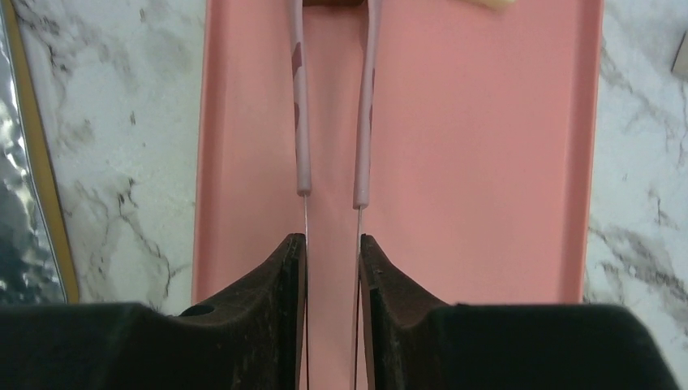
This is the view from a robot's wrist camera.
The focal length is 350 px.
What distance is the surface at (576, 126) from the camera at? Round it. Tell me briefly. The z-distance from the camera to the surface at (576, 126) is 8 inches.
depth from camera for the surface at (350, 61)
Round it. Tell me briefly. The surface at (350, 61) appears at a camera distance of 8 inches.
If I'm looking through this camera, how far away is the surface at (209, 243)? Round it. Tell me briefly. The depth of the surface at (209, 243) is 7 inches.
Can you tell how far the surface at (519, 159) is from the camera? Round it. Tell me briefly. The surface at (519, 159) sits 8 inches from the camera.
